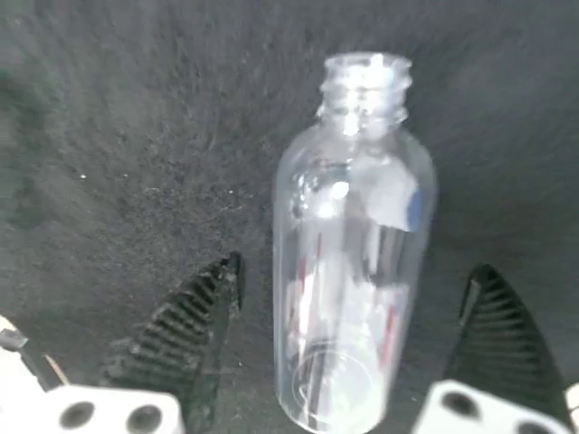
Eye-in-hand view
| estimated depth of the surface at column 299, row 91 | 117 millimeters |
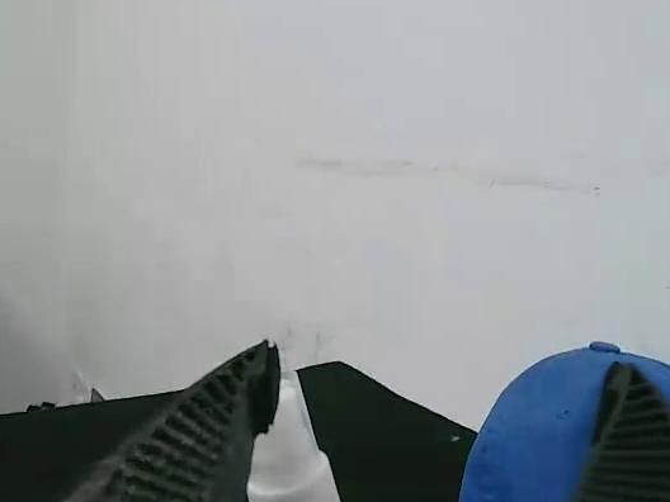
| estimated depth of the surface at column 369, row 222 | 645 millimeters |
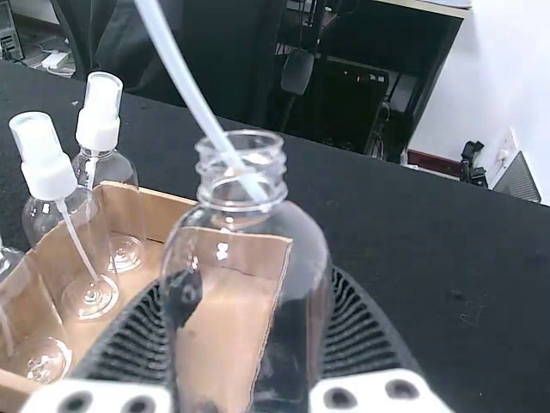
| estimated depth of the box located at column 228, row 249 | 98 millimeters |
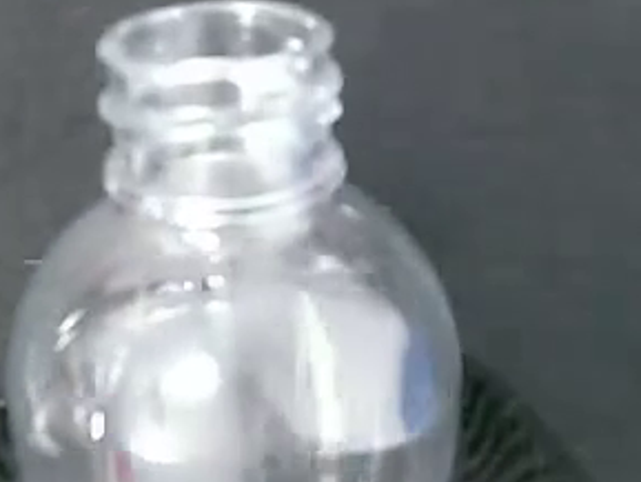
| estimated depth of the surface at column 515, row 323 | 162 millimeters |
